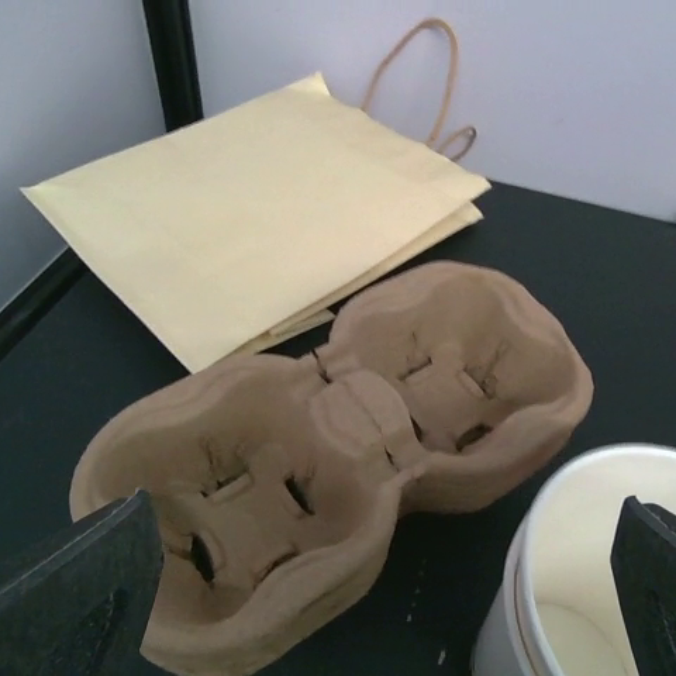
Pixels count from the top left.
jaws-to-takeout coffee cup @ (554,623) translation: 7 centimeters right, 14 centimeters down, 9 centimeters forward
